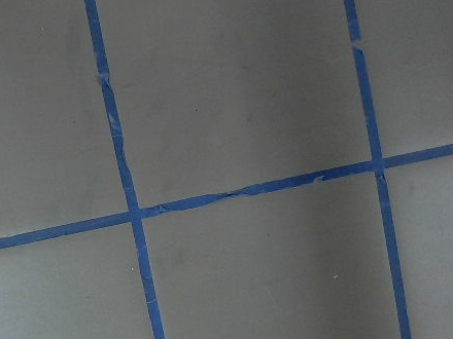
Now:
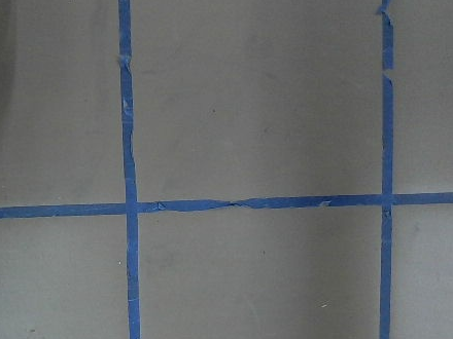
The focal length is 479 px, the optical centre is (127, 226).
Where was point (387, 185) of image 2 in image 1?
[376, 150]
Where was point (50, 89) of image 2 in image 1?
[39, 117]
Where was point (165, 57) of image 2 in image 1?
[141, 67]
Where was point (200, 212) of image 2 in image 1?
[200, 207]
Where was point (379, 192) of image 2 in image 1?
[369, 159]
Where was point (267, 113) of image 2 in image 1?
[247, 103]
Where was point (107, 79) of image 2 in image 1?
[91, 98]
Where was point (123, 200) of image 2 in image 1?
[125, 209]
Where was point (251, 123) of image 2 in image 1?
[234, 115]
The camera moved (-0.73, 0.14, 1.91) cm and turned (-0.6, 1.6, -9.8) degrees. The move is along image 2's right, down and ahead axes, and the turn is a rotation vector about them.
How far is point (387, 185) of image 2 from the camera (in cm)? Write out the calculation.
Same point in image 1: (376, 150)
Lens distortion: small
With the camera's turn undone = (376, 150) rotated by (0.6, -1.6, 9.8) degrees = (369, 188)
Parallax in x = 369 - 387 = -18 px
Pixels from centre = 369 - 127 = 242 px
Depth = (focal length * move right - pixels from centre * move ahead) / parallax = (479 * (-0.73) - 242 * 1.91) / (-18) = (-349.67 - 462.22) / (-18) = -811.89 / (-18) = 45.1 cm
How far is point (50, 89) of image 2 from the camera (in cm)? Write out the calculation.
Same point in image 1: (39, 117)
Lens distortion: small
With the camera's turn undone = (39, 117) rotated by (0.6, -1.6, 9.8) degrees = (45, 97)
Parallax in y = 97 - 89 = 8 px, too small to triangulate
Estimated depth ≈ 42.2 cm
